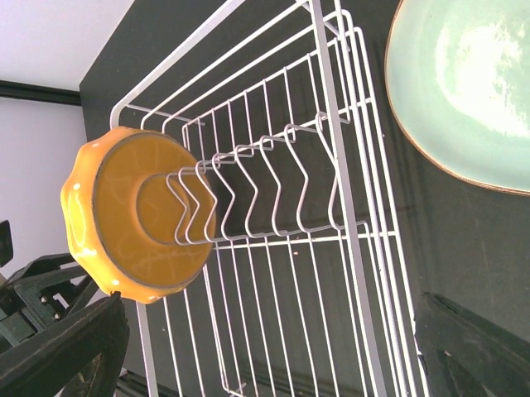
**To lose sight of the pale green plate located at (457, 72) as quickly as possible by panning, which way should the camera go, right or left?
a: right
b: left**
b: left

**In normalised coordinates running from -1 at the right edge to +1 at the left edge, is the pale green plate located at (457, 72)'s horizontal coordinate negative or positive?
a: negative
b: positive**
a: negative

